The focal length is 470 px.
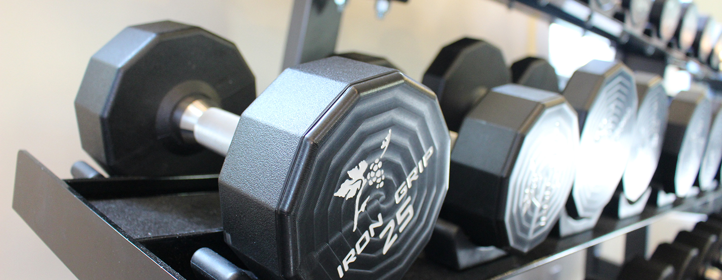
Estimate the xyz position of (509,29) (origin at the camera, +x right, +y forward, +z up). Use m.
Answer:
(0.44, 1.41, 0.33)

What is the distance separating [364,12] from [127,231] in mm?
712

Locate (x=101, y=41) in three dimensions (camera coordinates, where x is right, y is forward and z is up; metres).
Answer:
(-0.36, 0.65, 0.14)

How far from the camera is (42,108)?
24.4 inches

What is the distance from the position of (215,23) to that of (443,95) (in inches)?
15.2

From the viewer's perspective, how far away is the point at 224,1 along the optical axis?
77 centimetres

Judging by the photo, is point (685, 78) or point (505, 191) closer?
point (505, 191)

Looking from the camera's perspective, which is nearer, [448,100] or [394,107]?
[394,107]

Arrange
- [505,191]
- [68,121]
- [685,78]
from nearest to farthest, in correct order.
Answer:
1. [505,191]
2. [68,121]
3. [685,78]

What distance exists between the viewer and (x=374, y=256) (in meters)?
0.39

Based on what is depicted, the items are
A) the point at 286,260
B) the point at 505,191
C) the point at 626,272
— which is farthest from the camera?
the point at 626,272

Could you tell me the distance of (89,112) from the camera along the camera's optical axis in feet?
1.71

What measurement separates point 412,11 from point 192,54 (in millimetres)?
674

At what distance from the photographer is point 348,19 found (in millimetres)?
981

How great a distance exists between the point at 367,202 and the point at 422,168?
0.07 meters

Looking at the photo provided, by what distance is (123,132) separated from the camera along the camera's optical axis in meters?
0.54

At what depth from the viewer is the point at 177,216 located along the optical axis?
0.50 meters

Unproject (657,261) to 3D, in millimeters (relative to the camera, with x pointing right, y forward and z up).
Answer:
(693, 1100, -283)

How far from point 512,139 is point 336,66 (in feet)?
0.74

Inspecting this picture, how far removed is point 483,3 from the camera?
1.33 metres

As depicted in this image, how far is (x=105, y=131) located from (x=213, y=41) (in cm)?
17

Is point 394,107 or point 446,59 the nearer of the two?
point 394,107

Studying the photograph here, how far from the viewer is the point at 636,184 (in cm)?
90
